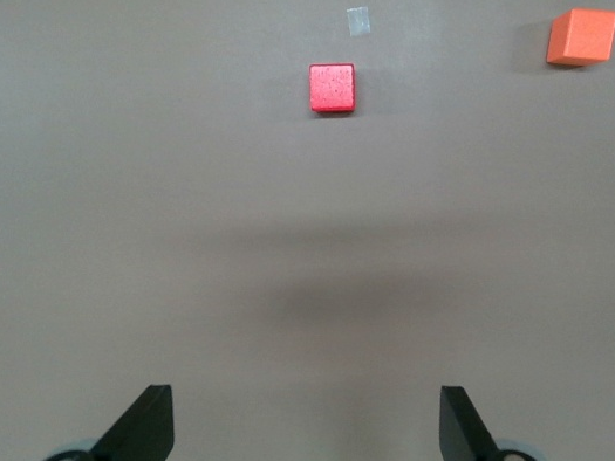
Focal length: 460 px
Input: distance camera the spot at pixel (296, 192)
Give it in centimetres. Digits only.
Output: 57.0
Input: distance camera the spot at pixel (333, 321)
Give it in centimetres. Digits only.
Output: 60.9
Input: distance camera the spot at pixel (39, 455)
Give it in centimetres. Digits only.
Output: 70.4
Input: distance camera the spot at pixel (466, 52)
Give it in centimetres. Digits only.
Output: 51.1
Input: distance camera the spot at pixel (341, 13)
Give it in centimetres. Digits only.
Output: 51.3
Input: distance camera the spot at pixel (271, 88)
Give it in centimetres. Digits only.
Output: 54.1
